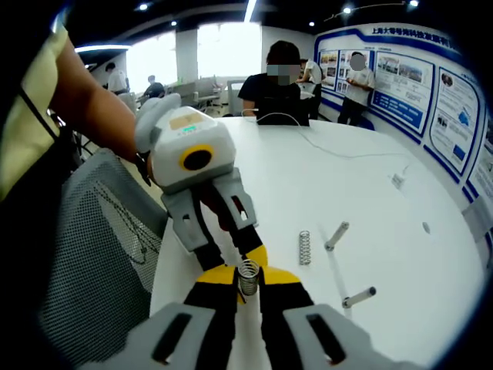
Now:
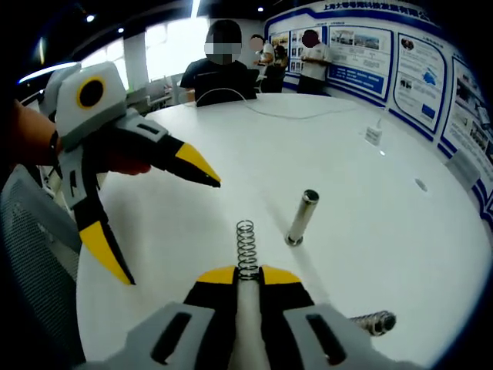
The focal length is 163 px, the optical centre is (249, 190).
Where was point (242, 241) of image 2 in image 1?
[302, 243]
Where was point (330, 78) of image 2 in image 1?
[373, 105]
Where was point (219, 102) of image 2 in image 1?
[277, 124]
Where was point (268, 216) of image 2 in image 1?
[316, 231]
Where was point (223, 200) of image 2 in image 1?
[289, 215]
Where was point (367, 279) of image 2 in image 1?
[366, 280]
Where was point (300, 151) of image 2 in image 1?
[340, 188]
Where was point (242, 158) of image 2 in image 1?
[301, 186]
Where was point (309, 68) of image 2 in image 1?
[353, 91]
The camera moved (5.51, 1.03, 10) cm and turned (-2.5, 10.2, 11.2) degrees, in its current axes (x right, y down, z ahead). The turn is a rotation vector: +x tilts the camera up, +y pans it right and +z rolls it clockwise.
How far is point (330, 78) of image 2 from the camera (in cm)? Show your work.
In image 1: (373, 105)
Lens distortion: too large to triangulate
Depth by eye ≈ 195.8 cm
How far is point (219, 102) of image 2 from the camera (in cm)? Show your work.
In image 1: (277, 124)
Lens distortion: too large to triangulate
Depth by eye ≈ 51.9 cm
